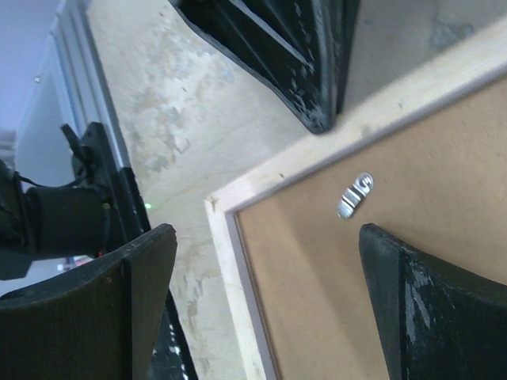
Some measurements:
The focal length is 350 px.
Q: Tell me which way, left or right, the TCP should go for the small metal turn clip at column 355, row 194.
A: Right
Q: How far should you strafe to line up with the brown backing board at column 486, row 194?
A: Right by 79 mm
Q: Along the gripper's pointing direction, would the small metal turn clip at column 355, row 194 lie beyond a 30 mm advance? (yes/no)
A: No
